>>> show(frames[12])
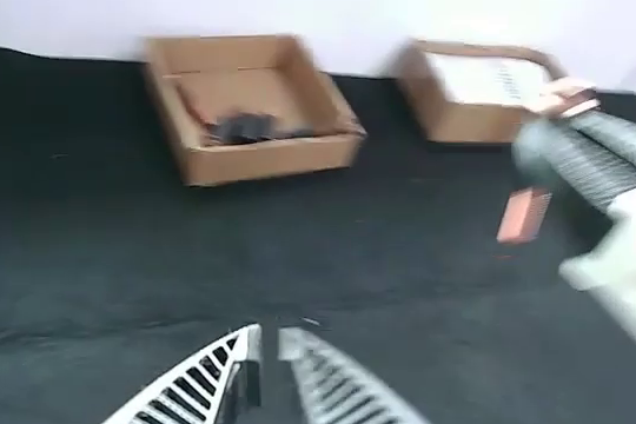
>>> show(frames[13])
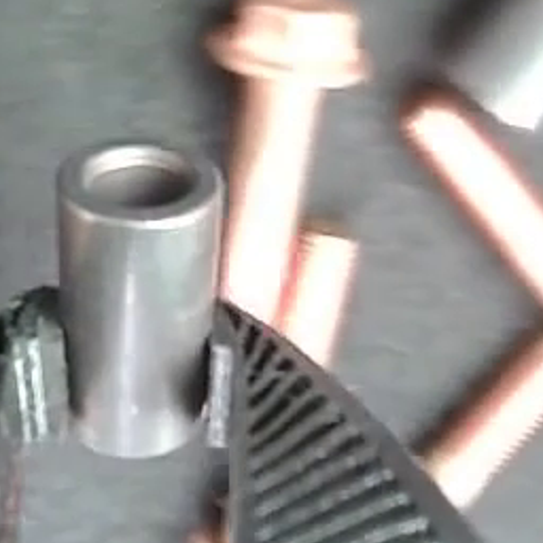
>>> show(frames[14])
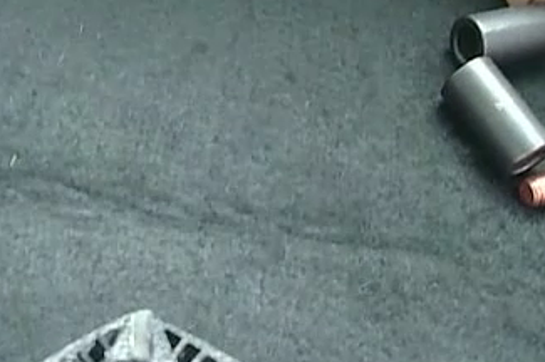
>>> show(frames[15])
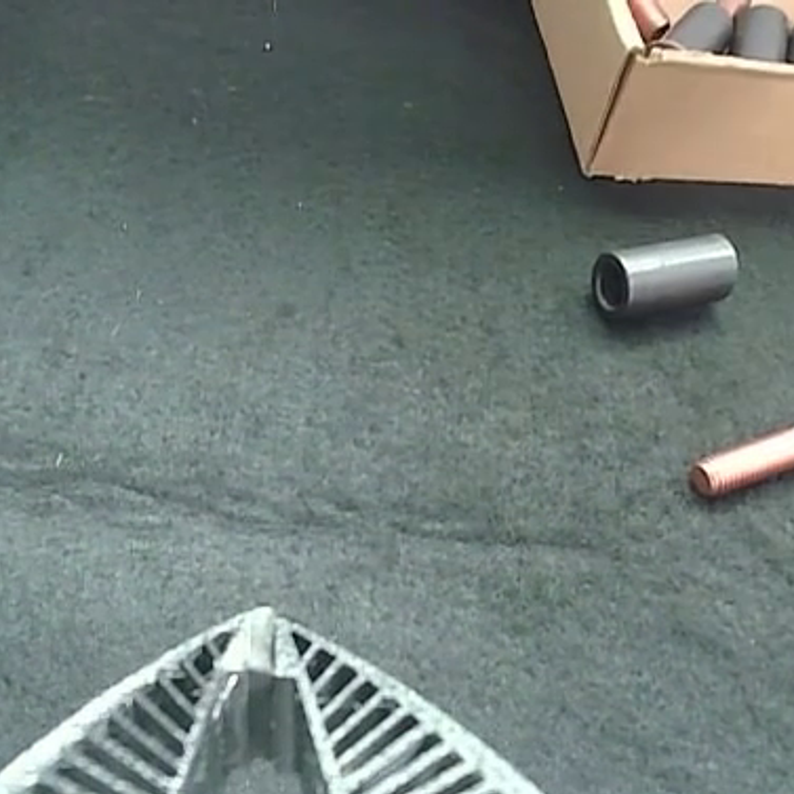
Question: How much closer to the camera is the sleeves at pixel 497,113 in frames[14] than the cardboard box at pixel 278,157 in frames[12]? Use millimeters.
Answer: 228

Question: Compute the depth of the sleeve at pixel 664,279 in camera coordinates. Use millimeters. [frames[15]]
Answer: 235

